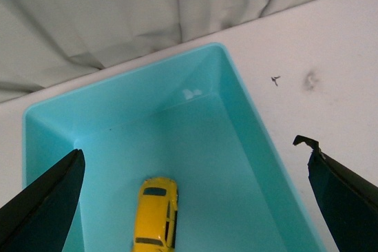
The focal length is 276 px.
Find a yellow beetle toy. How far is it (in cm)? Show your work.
Pixel: (155, 218)
Edge pixels: (136, 214), (176, 218)
Size in pixels = √((176 − 136)² + (218 − 214)²) = 40 px
Physical size ≈ 4.6 cm
Distance from the camera = focal length × physical size / size in pixels = 276 × 4.6 / 40 = 31.7 cm
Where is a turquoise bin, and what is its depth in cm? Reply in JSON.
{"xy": [248, 111], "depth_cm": 28.3}
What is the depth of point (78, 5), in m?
0.288
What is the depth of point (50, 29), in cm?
30.7
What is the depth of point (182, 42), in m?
0.425
